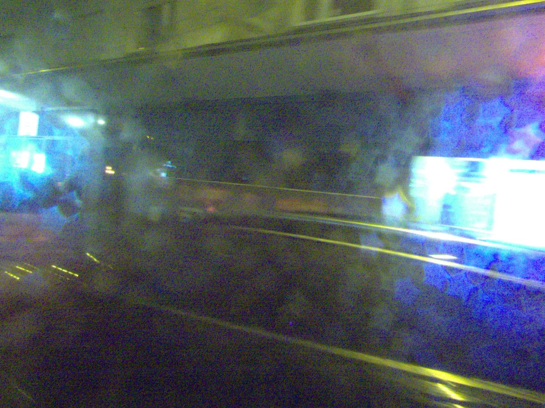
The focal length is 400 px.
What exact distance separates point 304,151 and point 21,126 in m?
11.5

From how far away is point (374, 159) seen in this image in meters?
7.02

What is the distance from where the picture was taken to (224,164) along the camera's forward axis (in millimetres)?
13320

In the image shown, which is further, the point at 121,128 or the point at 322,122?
the point at 121,128

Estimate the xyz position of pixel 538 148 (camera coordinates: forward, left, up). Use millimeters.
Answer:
(5502, -3812, 769)

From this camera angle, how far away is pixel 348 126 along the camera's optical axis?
7281 millimetres

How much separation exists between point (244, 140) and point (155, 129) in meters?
2.97

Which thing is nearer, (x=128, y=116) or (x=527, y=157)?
(x=527, y=157)

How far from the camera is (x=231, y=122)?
8931 millimetres

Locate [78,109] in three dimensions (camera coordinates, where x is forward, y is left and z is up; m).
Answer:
(11.06, 5.20, 2.43)

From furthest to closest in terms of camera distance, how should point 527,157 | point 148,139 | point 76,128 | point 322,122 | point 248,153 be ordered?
point 248,153 → point 76,128 → point 148,139 → point 322,122 → point 527,157

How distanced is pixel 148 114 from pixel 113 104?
54.6 inches

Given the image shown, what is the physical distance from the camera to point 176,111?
10019 millimetres

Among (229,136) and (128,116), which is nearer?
(229,136)

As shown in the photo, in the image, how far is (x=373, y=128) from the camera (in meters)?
7.00

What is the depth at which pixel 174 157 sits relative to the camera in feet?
37.9

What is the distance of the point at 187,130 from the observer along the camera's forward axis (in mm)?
9714

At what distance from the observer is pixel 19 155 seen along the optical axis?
15101 mm

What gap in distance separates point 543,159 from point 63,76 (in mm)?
9813

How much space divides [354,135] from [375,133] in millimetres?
376

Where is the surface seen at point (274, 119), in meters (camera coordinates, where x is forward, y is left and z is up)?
(8.23, -0.05, 1.68)

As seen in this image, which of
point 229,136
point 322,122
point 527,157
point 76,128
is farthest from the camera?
point 76,128

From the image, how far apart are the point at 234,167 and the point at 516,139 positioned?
9.21 m
